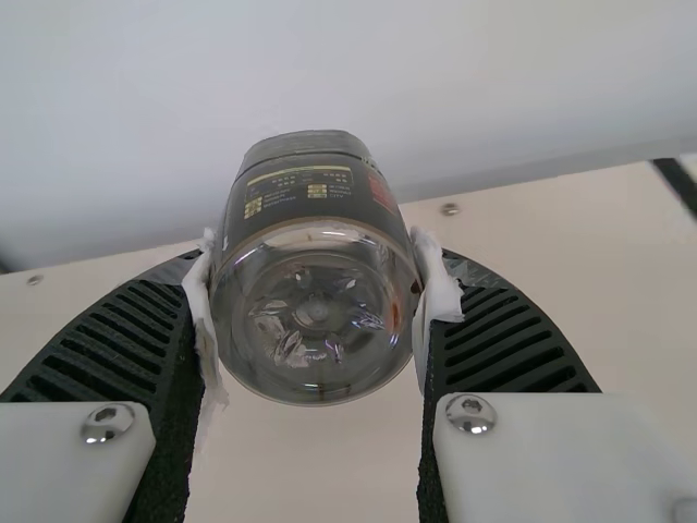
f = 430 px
Query: Could you estimate how far point (277,430) is from the camera?
a: 0.928 m
b: 1.732 m
c: 0.497 m
d: 0.266 m
Result: d
Query: Depth estimate for point (230,82), please.
a: 1.056 m
b: 0.737 m
c: 0.514 m
d: 0.358 m
Result: d
Query: Depth reading at point (631,248)?
a: 0.202 m
b: 0.101 m
c: 0.143 m
d: 0.286 m
Result: d
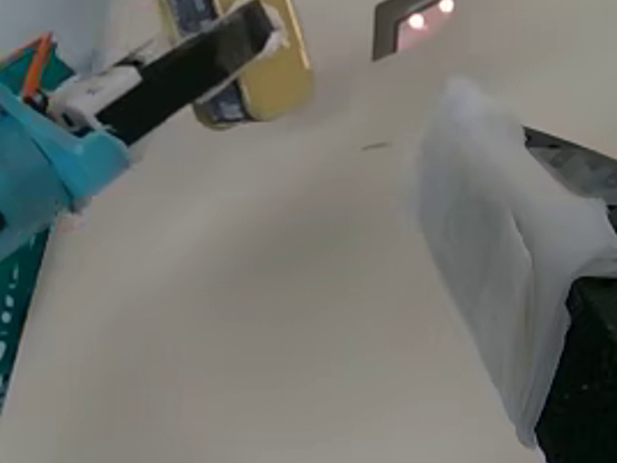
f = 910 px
Query: Could you estimate how far point (224,461) is from the camera?
a: 0.883 m
b: 0.555 m
Result: b
Query: Depth estimate for point (160,180), please.
a: 0.726 m
b: 0.374 m
c: 0.099 m
d: 0.192 m
Result: a
Query: Depth reading at point (286,132)?
a: 0.645 m
b: 1.035 m
c: 2.666 m
d: 1.661 m
Result: a
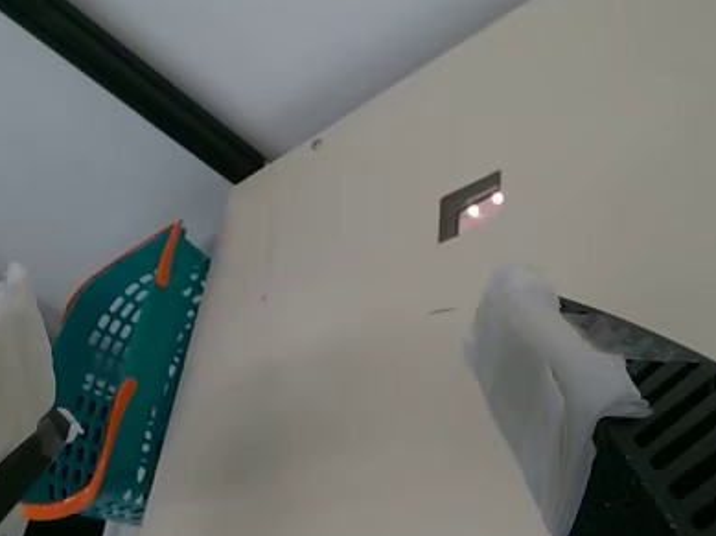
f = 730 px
Query: Could you estimate how far point (683,205) is from the camera?
a: 0.205 m
b: 0.730 m
c: 0.478 m
d: 0.313 m
Result: c
Query: Depth estimate for point (212,461), please.
a: 0.690 m
b: 0.492 m
Result: a
Query: Depth reading at point (315,212)?
a: 0.379 m
b: 0.792 m
c: 0.262 m
d: 0.548 m
Result: b
